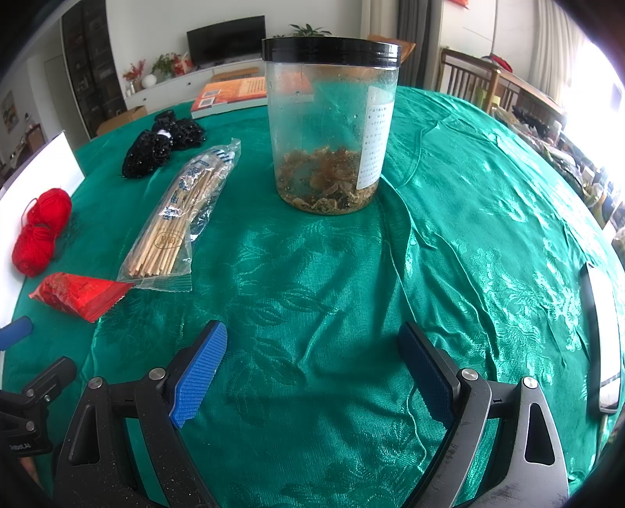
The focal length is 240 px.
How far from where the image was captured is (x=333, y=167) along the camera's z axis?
13.7 cm

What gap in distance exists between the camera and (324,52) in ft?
0.267

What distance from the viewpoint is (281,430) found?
0.087m

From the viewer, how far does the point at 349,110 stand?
4.23 inches

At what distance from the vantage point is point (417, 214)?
167mm

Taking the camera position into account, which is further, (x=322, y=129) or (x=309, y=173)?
(x=309, y=173)

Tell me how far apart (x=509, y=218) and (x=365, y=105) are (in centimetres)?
17.8

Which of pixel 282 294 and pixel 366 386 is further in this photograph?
pixel 282 294

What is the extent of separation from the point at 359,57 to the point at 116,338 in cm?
20.9

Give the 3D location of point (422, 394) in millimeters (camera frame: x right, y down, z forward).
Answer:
(46, 55, 79)

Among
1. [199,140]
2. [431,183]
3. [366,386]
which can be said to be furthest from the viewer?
[199,140]

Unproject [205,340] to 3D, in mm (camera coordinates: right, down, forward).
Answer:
(-43, 34, 90)

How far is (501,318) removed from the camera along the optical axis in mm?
112

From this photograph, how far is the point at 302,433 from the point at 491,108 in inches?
85.86

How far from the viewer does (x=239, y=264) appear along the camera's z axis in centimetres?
14.3

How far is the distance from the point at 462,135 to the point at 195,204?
372 millimetres

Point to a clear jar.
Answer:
(330, 129)

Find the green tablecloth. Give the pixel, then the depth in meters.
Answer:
(468,234), 0.156 meters

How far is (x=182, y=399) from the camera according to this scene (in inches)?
2.45
